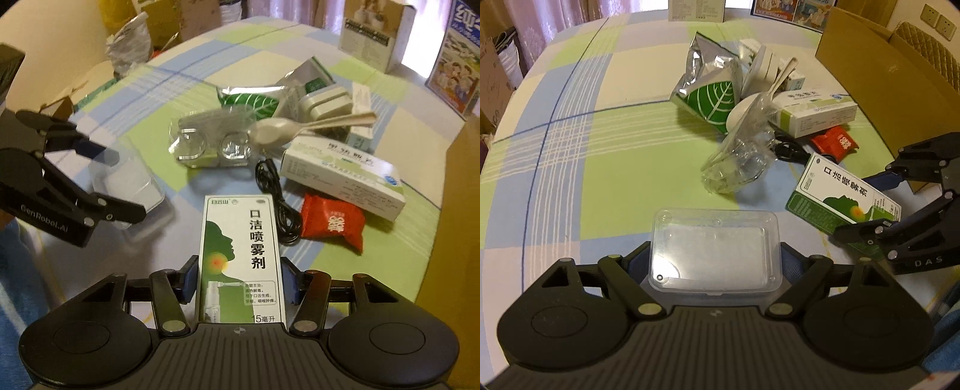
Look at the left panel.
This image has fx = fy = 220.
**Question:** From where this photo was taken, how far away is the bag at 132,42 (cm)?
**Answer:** The bag at 132,42 sits about 79.9 cm away.

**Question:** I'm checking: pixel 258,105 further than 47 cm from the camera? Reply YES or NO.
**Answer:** NO.

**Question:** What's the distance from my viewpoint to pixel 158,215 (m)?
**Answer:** 0.211 m, roughly.

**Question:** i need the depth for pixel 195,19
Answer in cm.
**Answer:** About 86.8 cm from the camera.

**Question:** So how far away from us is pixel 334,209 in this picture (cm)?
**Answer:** Its depth is about 18.0 cm.

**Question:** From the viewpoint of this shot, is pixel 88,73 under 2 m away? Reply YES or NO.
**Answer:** YES.

